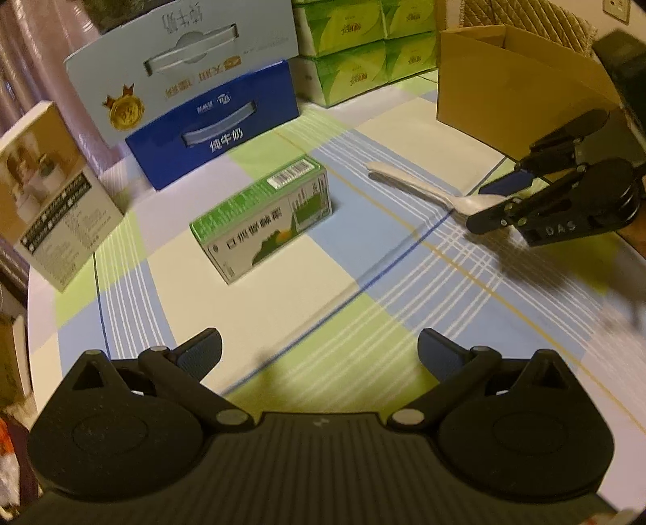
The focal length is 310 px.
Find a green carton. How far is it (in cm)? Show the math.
Position in the image: (263, 218)
Endpoints: (206, 256), (327, 175)
Size in the image = √((327 − 206)² + (256 − 175)²) = 146 px
Real size ≈ 11.3 cm
Depth = focal length × real size ÷ size in the image = 310 × 11.3 ÷ 146 = 24.0 cm
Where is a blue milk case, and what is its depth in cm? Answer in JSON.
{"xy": [214, 125], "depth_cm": 31.6}
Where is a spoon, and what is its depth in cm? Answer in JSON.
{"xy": [404, 180], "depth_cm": 27.7}
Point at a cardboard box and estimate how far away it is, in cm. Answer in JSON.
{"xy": [505, 81], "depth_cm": 23.6}
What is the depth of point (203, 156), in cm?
34.4
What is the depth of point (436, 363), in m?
0.11
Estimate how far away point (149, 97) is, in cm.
25.3
